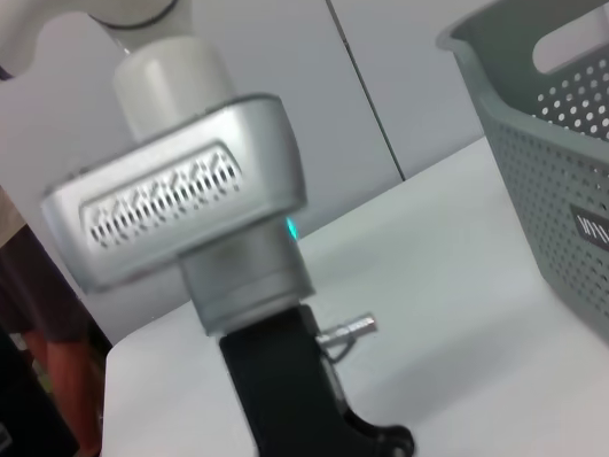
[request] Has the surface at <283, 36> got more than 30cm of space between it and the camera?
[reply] yep
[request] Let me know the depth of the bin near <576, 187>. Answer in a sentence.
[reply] The camera sees the bin near <576, 187> at a depth of 34.6cm.
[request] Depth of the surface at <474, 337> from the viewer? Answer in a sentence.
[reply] The estimated depth of the surface at <474, 337> from the camera is 48.9cm.
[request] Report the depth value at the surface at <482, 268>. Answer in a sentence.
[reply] The scene depth at the surface at <482, 268> is 56.2cm.
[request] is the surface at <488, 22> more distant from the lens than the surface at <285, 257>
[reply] yep
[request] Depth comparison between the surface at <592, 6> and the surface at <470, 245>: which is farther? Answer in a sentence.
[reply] Of the pair the surface at <592, 6> and the surface at <470, 245>, the one farther out is the surface at <470, 245>.
